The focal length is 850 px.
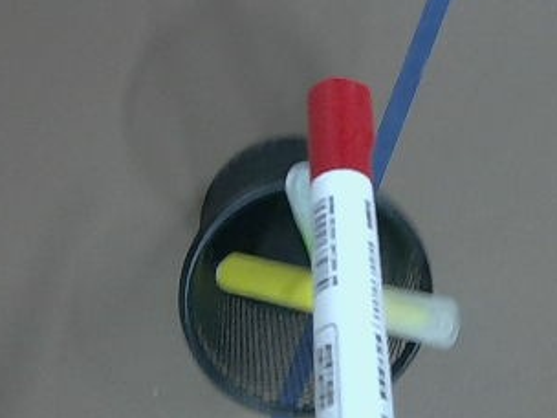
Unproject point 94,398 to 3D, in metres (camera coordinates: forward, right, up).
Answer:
(0.414, -0.088, -0.090)

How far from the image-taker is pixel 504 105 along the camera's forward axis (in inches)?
15.25

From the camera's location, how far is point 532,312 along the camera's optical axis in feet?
1.358

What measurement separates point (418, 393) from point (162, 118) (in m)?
0.183

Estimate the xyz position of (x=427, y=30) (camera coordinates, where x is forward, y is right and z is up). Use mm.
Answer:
(377, 67, 80)

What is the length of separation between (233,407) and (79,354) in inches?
3.07

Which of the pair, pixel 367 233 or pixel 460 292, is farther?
pixel 460 292

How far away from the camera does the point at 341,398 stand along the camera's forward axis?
165mm

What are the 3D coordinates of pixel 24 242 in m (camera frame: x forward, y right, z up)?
(0.393, -0.116, -0.015)

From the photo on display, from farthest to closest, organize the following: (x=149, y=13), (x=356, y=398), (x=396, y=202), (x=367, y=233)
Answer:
(x=396, y=202) → (x=149, y=13) → (x=367, y=233) → (x=356, y=398)

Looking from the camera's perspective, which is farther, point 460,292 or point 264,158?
point 460,292

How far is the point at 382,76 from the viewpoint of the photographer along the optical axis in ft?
1.251

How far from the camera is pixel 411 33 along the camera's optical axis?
377 millimetres

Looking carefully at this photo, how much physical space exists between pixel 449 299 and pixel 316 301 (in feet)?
0.795

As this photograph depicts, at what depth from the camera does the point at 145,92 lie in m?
0.378

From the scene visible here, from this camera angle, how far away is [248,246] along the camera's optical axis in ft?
1.271

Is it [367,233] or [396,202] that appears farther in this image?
[396,202]

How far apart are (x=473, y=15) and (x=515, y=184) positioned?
0.268 feet

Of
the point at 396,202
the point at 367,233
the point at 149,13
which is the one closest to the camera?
the point at 367,233

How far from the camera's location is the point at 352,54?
37.8 cm

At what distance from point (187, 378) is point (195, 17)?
6.72 inches

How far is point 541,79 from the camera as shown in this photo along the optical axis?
1.264ft
